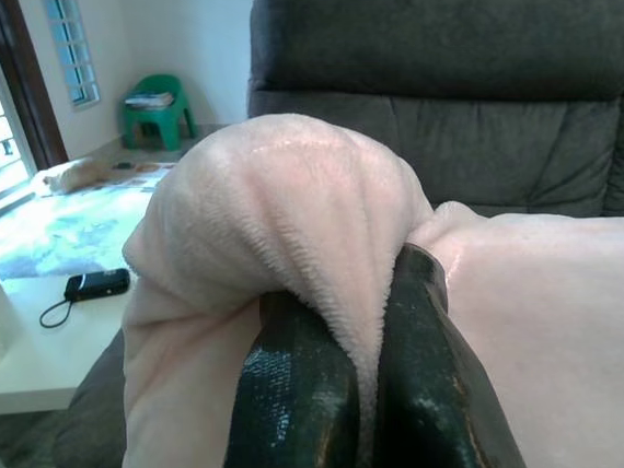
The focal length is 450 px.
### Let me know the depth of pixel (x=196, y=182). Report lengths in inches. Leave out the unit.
2.9

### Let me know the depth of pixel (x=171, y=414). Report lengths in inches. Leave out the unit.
4.4

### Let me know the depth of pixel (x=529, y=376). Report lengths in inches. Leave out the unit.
3.7

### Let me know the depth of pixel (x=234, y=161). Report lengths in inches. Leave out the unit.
2.8

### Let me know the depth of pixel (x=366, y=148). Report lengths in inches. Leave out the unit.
3.0

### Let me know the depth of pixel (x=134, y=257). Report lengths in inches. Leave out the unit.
4.2

